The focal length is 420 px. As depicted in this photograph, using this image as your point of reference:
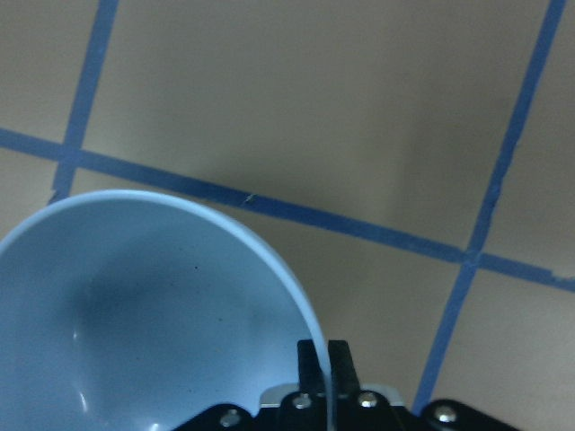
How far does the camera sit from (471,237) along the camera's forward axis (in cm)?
25.0

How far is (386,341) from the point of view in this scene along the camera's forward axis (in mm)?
253

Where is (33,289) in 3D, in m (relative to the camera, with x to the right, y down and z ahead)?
(-0.101, 0.029, 0.164)

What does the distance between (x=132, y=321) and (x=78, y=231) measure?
2.12 inches

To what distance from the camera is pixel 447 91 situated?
0.786 feet

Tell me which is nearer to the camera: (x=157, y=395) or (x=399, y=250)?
(x=157, y=395)

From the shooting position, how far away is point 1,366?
16.0 cm

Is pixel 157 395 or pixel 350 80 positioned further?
pixel 350 80

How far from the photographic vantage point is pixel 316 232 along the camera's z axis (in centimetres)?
24.2

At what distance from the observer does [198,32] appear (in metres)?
0.23

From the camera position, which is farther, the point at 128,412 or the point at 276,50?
the point at 276,50

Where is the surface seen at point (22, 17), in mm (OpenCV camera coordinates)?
(-140, -105, 217)

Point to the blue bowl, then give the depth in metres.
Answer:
(135, 295), 0.189 metres

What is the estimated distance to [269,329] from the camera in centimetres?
18.5

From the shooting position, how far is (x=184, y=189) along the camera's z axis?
9.22 inches

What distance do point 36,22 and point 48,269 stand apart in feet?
0.46

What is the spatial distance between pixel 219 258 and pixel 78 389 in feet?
0.28
